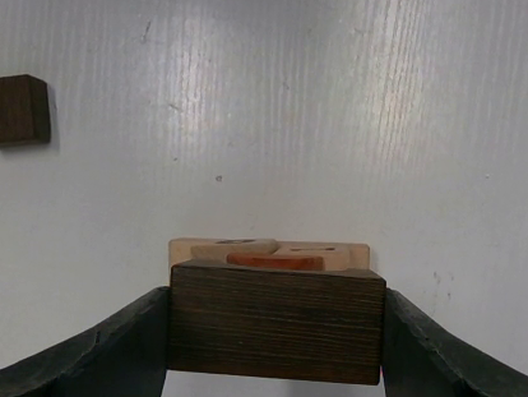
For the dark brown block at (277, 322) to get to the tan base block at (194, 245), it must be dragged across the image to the left.
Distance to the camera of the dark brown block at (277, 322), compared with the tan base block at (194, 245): closer.
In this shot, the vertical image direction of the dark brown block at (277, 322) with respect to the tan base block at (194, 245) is down.
